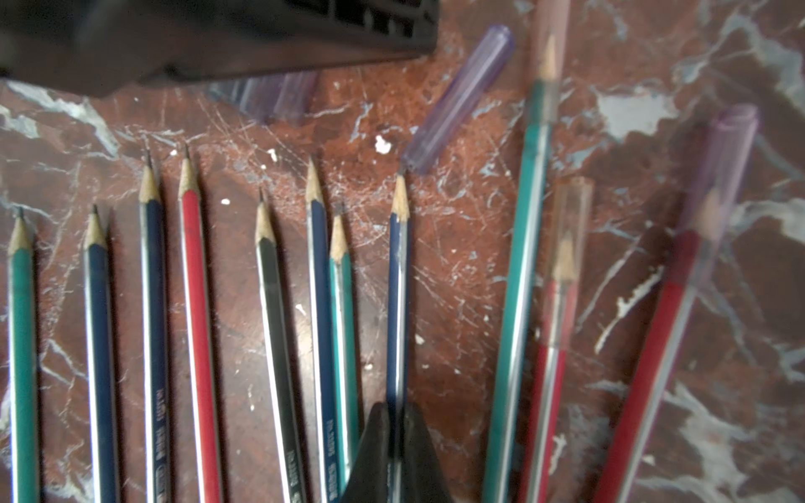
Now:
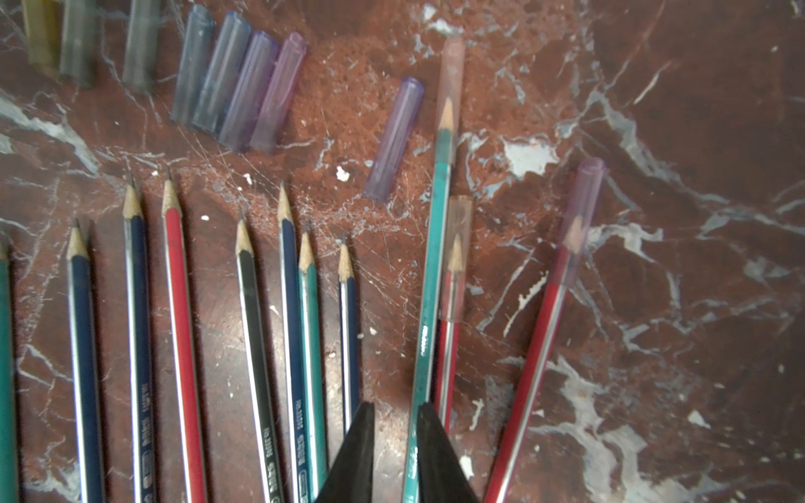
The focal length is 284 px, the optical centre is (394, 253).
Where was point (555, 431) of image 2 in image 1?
[672, 487]
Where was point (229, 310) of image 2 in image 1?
[251, 309]
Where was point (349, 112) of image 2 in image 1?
[391, 69]
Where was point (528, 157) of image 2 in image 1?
[632, 112]
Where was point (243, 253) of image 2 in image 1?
[263, 241]
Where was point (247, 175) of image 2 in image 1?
[271, 151]
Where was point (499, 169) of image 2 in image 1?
[590, 131]
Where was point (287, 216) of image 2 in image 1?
[317, 197]
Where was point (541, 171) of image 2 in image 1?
[651, 130]
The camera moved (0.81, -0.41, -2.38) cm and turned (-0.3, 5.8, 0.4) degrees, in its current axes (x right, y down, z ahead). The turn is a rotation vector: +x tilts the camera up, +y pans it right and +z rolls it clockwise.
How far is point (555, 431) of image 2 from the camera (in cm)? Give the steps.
In image 1: (672, 487)
Lens distortion: small, but non-square pixels can throw off triangulation
Depth ≈ 11.7 cm
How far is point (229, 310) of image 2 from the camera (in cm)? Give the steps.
In image 1: (251, 309)
Lens distortion: small
Without the rotation = (251, 309) rotated by (0.3, -5.8, -0.4) degrees = (213, 312)
Parallax in x = 213 − 229 = -16 px
Pixels from centre = 213 − 394 = -181 px
Depth = (focal length × move right − pixels from centre × move ahead) ÷ parallax = (284 × 0.81 − (-181) × (-2.38)) ÷ (-16) = (230.04 − 430.78) ÷ (-16) = -200.74 ÷ (-16) = 12.5 cm
